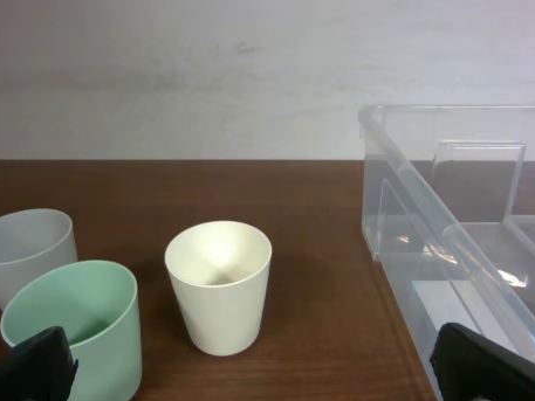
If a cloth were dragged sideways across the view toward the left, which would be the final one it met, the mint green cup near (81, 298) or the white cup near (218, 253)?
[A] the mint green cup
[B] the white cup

A

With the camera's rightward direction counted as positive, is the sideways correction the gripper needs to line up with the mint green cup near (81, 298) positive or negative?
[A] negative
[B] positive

A

